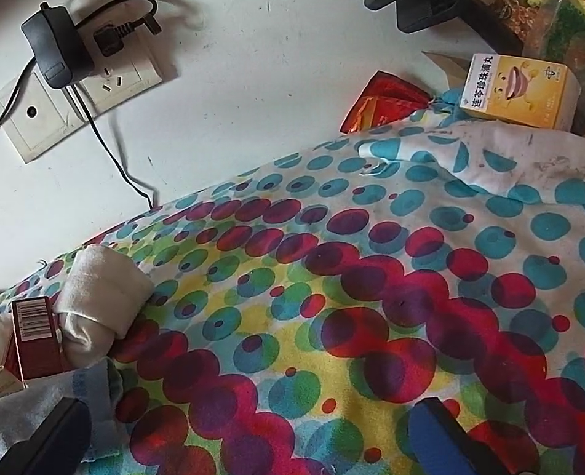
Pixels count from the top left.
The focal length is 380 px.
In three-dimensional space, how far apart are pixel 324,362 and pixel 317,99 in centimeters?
26.0 cm

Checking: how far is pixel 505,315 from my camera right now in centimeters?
14.8 cm

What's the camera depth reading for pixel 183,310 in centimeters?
22.9 cm

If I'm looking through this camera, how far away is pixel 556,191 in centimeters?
18.3 cm

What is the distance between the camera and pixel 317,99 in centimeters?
34.4 cm

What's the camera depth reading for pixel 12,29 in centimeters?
24.7 cm

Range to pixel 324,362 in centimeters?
16.2 cm

